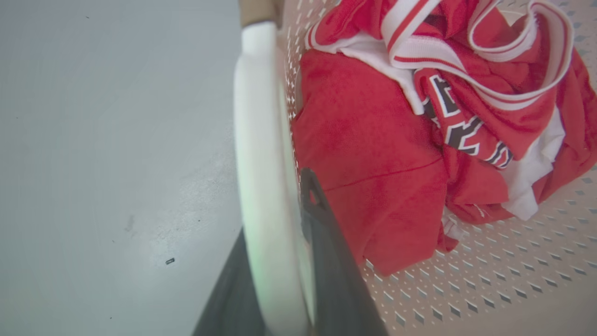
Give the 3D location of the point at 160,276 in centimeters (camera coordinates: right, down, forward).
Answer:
(-14.7, 12.5, 23.6)

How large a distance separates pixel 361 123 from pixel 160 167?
0.195 metres

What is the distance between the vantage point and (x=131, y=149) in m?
0.222

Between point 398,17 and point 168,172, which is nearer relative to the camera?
point 398,17

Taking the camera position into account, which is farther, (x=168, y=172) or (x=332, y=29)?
(x=168, y=172)

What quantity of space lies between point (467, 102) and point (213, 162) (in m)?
0.215

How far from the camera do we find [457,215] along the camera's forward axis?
8.79 inches

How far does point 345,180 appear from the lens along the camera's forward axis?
0.176 meters

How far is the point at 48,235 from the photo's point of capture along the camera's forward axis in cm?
23.4

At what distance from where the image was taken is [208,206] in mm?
226

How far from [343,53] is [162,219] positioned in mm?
231

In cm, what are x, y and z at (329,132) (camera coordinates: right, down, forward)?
(2.3, -2.0, 17.0)

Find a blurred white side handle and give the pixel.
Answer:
[256,140]

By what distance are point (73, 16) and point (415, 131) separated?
1.046 ft

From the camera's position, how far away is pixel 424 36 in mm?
149

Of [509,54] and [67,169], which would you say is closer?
[509,54]

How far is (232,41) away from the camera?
0.207 m

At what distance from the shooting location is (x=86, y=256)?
9.35 inches
